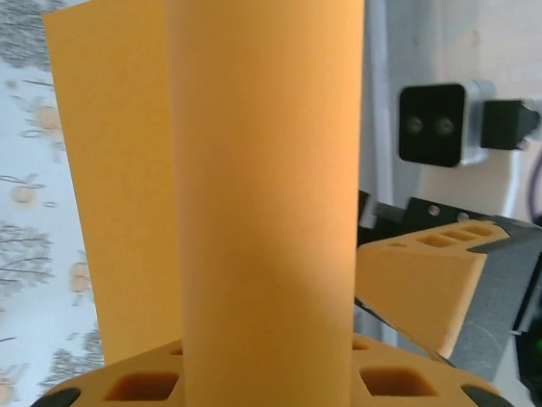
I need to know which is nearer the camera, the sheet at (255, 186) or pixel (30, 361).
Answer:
That would be the sheet at (255, 186).
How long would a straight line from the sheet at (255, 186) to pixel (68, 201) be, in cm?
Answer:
The distance is about 19 cm.
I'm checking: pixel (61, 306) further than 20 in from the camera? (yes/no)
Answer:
no
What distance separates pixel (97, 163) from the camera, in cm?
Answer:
Somewhere near 12 cm.
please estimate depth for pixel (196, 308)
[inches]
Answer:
Estimated at 2 in.
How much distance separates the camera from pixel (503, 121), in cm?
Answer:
Approximately 18 cm.
